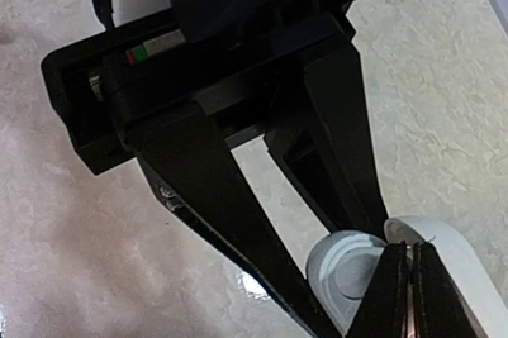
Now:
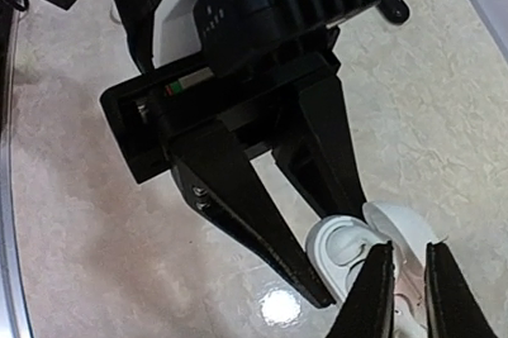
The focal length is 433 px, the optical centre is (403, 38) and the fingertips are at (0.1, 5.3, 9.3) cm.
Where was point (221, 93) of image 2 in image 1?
[197, 64]
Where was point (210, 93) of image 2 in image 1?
[182, 64]
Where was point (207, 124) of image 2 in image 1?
[177, 106]
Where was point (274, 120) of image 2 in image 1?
[268, 102]
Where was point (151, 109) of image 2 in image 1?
[105, 83]
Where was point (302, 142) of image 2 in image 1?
[304, 129]
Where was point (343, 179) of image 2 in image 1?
[359, 183]
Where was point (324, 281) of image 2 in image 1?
[330, 315]
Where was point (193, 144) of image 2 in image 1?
[158, 133]
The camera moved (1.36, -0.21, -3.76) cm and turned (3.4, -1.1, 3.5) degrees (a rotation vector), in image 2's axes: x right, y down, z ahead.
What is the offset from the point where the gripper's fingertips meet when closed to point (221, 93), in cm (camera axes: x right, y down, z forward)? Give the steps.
In image 1: (197, 64)
Lens distortion: too large to triangulate
Depth by eye ~ 14.1 cm
Right of the camera ~ -6.4 cm
Down from the camera ~ 1.9 cm
Offset = (right, down, depth) - fingertips = (-6.4, 1.9, 14.1) - (0.1, 5.3, 9.3) = (-6.5, -3.4, 4.8) cm
Would the fingertips close on that exact spot? no
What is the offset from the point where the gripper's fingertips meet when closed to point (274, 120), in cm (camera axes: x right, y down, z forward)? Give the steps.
In image 1: (268, 102)
Lens distortion: small
Corrected for the turn = (268, 102) rotated by (-3.4, 1.1, -3.5) degrees = (281, 136)
Shift in y = 136 - 120 = 16 px
Pixels from centre = 136 - 38 = 98 px
Depth = (focal length * move down - pixels from centre * move ahead) / shift = (433 * (-0.21) - 98 * (-3.76)) / 16 = (-90.93 - (-368.48)) / 16 = 277.55 / 16 = 17.3 cm
Right of the camera ~ -5.4 cm
Down from the camera ~ 3.4 cm
Offset = (right, down, depth) - fingertips = (-5.4, 3.4, 17.3) - (0.1, 5.3, 9.3) = (-5.5, -1.9, 8.0) cm
Would the fingertips close on that exact spot? no
